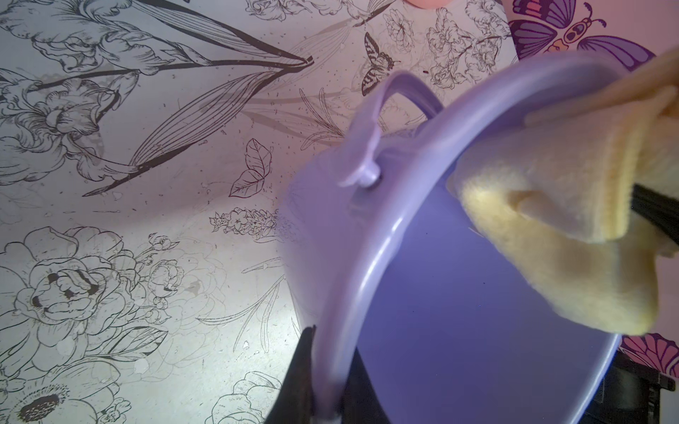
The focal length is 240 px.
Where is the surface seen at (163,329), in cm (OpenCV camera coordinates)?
(-15.1, 10.5, 21.9)

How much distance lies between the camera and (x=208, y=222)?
9.53 inches

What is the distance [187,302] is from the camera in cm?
22.8

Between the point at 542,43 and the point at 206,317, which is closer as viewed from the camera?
the point at 206,317

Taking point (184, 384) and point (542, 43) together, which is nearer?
point (184, 384)

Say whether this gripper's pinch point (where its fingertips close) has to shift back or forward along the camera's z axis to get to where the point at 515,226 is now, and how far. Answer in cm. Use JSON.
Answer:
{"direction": "forward", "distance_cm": 2.3}

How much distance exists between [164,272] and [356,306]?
232mm

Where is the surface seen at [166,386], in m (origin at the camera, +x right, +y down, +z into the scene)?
(-0.146, 0.152, 0.216)

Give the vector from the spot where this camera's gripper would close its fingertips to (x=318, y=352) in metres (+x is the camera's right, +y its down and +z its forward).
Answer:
(-0.003, -0.014, -0.030)

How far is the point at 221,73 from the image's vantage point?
0.261 meters

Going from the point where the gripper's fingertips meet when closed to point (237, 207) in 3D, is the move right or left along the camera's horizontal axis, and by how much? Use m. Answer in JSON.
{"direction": "left", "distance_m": 0.096}

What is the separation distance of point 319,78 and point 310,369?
31.0 centimetres

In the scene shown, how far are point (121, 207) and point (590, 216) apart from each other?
12.20 inches

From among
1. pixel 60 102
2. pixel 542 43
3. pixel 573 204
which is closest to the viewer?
pixel 573 204

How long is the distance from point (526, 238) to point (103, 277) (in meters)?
0.310

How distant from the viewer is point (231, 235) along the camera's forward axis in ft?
0.816

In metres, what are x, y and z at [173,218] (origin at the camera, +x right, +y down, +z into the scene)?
(-0.149, 0.010, 0.231)

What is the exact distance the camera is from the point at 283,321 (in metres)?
0.260

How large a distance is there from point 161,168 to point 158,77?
8.7 centimetres

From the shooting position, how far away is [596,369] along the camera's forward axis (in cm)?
13.9

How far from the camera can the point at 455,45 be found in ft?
1.365

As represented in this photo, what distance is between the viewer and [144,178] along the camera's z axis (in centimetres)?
22.5

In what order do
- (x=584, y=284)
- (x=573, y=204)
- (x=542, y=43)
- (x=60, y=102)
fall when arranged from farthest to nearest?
(x=542, y=43)
(x=60, y=102)
(x=584, y=284)
(x=573, y=204)

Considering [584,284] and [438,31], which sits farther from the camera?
[438,31]

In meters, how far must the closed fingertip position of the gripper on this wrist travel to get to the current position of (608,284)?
0.120

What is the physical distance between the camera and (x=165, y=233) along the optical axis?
0.746 ft

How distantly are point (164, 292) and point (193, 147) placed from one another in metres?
0.135
